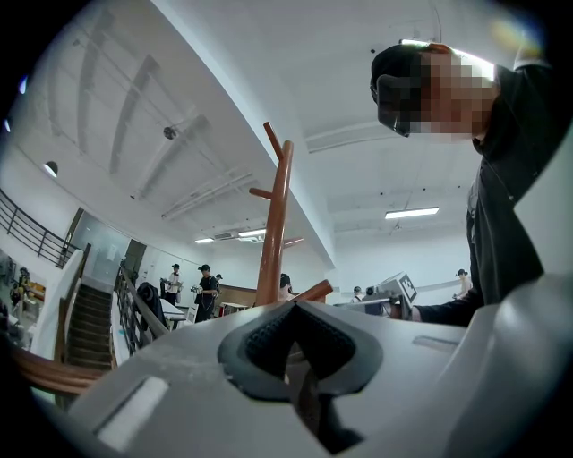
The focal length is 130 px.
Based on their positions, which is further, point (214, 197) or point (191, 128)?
point (214, 197)

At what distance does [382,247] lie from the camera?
12.584 feet

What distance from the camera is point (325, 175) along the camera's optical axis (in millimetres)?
2633

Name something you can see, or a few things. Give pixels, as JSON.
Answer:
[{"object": "staircase", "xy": [86, 313]}]

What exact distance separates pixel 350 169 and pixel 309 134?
1.09m

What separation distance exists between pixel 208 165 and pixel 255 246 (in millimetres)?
3452

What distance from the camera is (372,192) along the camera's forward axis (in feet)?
9.36

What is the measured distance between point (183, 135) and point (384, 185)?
422.8 centimetres

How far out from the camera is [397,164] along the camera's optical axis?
82.75 inches

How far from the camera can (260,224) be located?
3.97 metres

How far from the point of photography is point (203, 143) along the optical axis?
78.89 inches

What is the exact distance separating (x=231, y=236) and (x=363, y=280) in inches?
170.28

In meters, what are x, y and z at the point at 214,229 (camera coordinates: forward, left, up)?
(4.536, 2.682, -0.002)

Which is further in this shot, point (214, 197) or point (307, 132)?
point (214, 197)

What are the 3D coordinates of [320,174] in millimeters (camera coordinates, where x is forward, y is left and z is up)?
(2626, -663, 1122)

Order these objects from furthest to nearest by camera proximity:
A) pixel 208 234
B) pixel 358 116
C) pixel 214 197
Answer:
pixel 208 234 → pixel 214 197 → pixel 358 116

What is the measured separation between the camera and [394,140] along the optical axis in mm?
1727

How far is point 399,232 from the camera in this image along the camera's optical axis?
3.77 m
